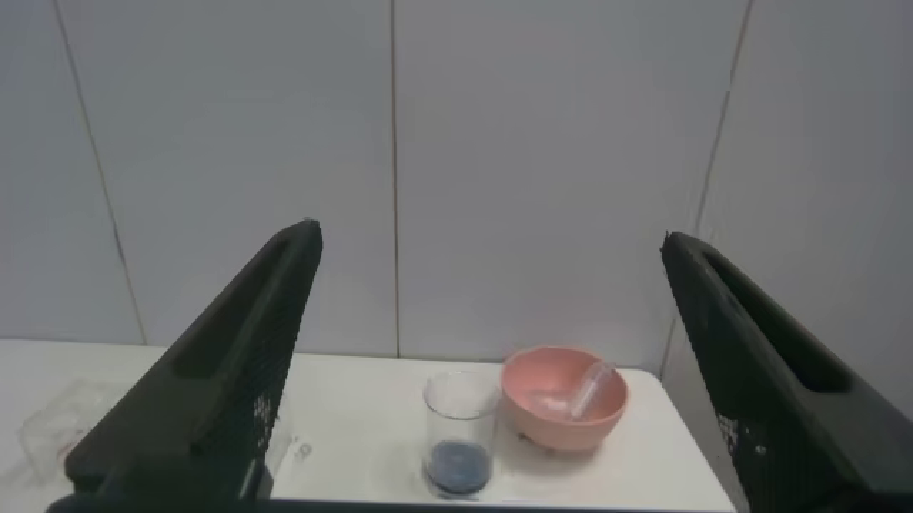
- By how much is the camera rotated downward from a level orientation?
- 22°
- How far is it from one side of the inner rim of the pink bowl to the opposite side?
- 143 mm
